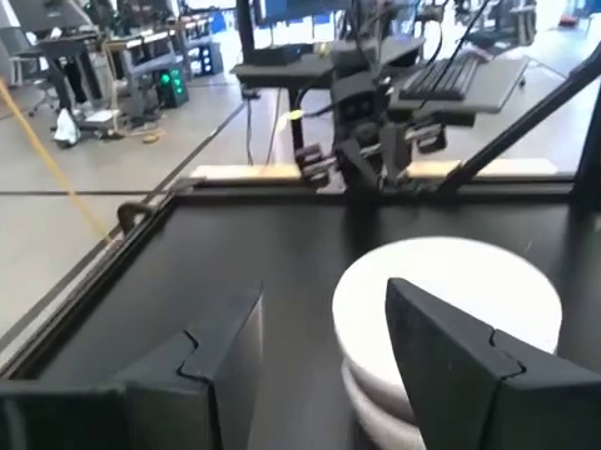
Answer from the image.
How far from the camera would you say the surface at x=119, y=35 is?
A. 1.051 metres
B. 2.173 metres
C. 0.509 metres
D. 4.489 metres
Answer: D
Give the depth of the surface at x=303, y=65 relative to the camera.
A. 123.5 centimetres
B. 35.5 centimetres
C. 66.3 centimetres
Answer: A
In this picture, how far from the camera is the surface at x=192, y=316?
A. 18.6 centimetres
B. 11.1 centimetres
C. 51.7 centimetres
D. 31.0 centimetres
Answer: C
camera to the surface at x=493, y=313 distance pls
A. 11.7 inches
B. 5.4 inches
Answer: A
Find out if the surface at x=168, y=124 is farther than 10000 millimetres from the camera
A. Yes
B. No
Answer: B
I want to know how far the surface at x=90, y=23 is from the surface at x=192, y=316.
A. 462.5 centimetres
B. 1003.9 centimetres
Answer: A
